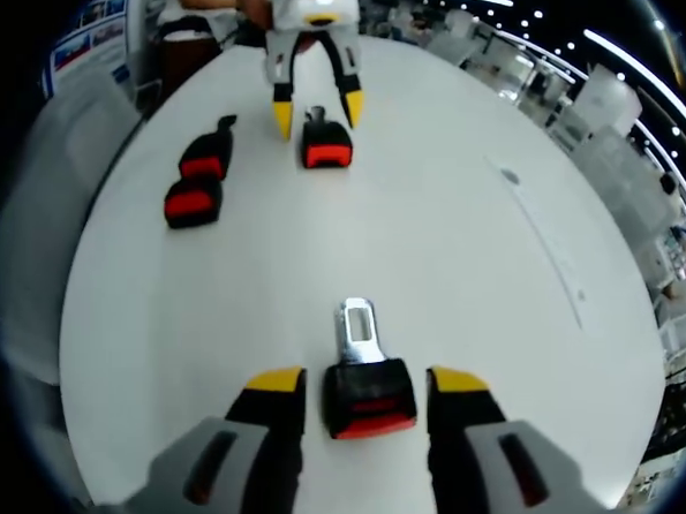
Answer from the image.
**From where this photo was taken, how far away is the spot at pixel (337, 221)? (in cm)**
The spot at pixel (337, 221) sits about 20.2 cm away.

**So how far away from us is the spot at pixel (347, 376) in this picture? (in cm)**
The camera is 11.9 cm from the spot at pixel (347, 376).

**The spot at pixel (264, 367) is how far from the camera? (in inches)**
The spot at pixel (264, 367) sits about 5.4 in away.

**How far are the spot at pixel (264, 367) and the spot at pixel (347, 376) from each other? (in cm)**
That's roughly 5.5 cm.

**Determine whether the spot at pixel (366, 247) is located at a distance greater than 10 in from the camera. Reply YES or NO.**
NO

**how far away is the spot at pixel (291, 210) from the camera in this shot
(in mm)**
Somewhere near 203 mm.

